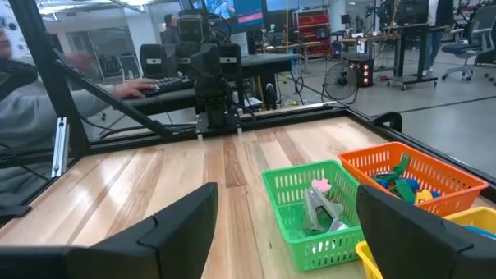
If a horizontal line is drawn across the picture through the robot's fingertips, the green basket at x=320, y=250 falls below it.
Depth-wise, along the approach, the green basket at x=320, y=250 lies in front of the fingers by 5 inches.
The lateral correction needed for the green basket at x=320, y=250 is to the right.
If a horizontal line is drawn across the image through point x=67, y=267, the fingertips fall above it.
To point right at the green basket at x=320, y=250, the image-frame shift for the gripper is down.
